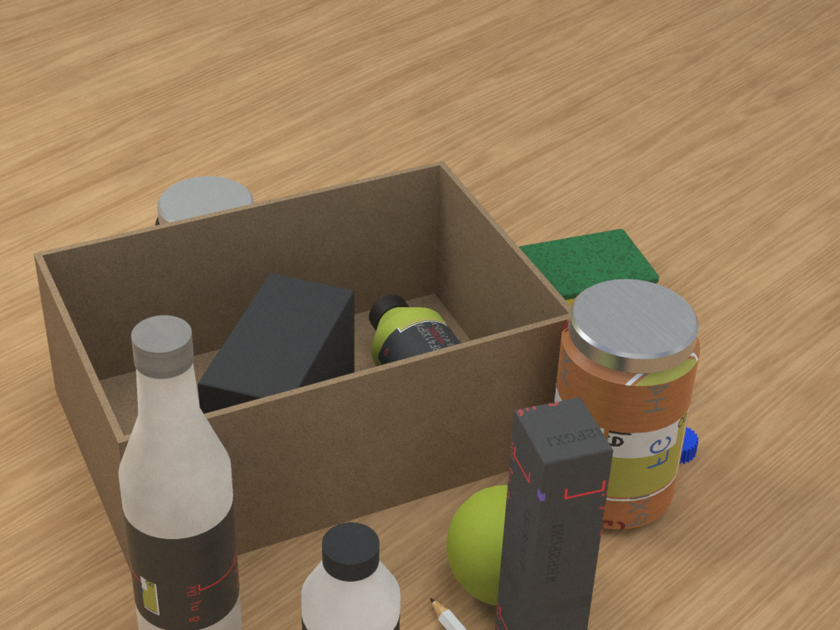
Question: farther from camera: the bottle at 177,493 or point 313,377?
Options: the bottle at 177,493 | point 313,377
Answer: point 313,377

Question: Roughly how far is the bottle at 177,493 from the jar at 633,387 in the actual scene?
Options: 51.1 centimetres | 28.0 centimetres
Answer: 28.0 centimetres

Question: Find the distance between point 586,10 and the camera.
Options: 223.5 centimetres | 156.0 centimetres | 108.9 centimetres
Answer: 156.0 centimetres

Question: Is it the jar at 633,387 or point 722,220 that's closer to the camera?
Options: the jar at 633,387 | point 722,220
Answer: the jar at 633,387

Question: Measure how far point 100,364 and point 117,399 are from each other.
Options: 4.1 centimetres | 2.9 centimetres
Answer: 2.9 centimetres

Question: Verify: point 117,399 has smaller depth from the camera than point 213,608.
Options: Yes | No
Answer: No

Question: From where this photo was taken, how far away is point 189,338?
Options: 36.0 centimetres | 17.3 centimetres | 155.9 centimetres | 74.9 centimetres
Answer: 74.9 centimetres

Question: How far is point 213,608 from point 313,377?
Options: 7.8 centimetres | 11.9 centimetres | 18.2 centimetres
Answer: 18.2 centimetres

